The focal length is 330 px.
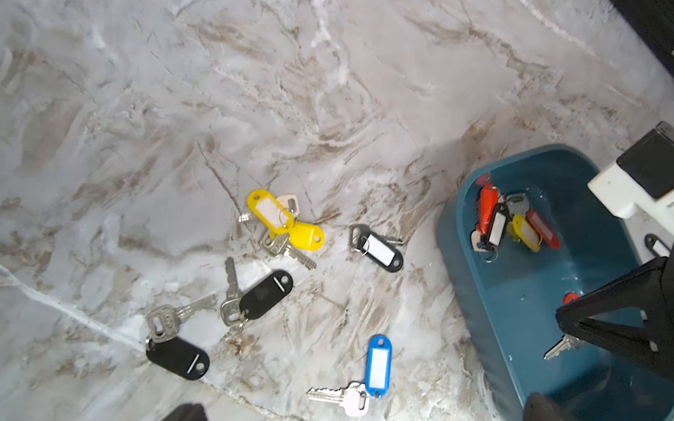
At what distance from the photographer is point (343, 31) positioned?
0.36 metres

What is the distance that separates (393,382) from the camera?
28.2 cm

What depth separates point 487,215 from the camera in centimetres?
32.1

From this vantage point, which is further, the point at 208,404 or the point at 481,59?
the point at 481,59

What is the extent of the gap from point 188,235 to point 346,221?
0.13 meters

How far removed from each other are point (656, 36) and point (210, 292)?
1.990ft

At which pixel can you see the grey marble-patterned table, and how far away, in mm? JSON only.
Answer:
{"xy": [155, 77], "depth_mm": 318}

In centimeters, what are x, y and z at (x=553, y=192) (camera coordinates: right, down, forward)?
(22.7, -1.7, 32.7)

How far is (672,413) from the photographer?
0.24 meters

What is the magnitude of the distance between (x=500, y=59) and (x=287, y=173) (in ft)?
0.92

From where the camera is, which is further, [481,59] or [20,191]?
[481,59]

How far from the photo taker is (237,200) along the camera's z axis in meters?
0.30

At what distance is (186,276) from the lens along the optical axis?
281 mm

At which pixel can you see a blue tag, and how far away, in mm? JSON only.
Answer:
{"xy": [379, 365], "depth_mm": 280}

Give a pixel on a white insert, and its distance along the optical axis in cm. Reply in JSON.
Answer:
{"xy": [378, 248], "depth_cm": 30.5}

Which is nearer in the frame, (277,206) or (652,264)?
(652,264)

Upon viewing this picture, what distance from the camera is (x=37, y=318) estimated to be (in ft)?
0.86

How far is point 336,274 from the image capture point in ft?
0.98

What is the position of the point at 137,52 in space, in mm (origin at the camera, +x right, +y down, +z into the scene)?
(-175, -131, 321)

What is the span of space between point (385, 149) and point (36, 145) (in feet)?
0.95
